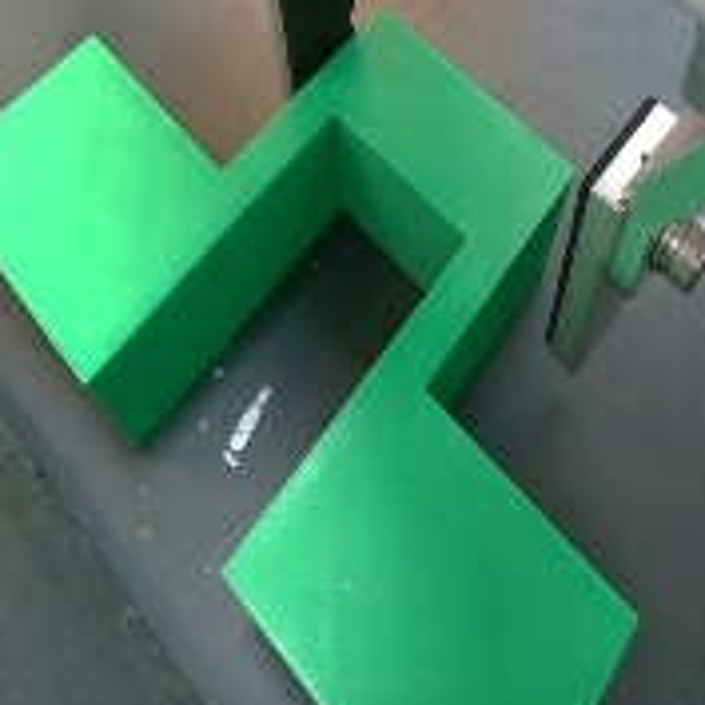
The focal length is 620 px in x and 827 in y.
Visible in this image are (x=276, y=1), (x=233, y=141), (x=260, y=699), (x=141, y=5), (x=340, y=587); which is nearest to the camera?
(x=340, y=587)

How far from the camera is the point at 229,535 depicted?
5.82 inches

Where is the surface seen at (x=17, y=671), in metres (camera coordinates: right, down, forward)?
(-0.060, 0.043, 0.118)

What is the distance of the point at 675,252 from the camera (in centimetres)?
11.1

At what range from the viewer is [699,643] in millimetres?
133

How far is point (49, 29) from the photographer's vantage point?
0.207 m

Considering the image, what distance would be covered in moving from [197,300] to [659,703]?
0.396 ft

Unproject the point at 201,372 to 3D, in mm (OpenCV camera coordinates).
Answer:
(-38, 4, 161)

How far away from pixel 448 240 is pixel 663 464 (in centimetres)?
6.7

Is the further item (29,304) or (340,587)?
(29,304)

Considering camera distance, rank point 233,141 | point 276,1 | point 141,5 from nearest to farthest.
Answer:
point 276,1 < point 233,141 < point 141,5

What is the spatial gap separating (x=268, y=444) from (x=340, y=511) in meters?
0.042

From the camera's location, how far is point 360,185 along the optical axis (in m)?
0.159

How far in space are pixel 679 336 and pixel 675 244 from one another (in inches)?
2.13

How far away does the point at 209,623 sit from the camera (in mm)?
142

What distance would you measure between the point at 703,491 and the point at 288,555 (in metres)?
0.100

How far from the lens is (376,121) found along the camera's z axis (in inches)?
5.80

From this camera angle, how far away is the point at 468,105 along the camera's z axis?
148 millimetres

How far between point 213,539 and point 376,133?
0.081m

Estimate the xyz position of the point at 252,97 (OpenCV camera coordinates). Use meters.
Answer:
(-0.030, -0.059, 0.192)

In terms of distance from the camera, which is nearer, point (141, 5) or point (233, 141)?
point (233, 141)

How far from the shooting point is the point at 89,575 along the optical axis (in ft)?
0.446
